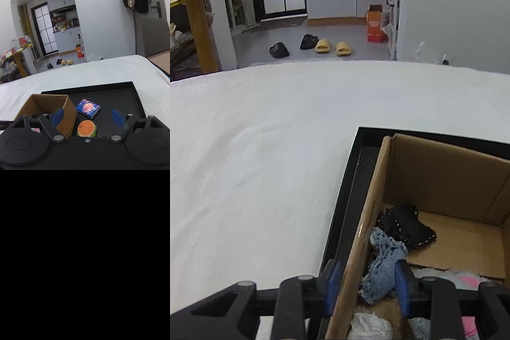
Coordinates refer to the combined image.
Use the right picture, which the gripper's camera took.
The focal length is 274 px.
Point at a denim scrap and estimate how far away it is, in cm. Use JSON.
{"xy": [385, 268], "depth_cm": 21.3}
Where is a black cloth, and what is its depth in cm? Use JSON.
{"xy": [409, 228], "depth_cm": 26.5}
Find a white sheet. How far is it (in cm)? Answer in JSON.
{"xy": [225, 176], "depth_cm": 35.5}
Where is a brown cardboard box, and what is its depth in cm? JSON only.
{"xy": [449, 176], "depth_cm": 25.7}
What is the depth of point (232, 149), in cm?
39.3
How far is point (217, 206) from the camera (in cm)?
32.0
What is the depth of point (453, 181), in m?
0.259
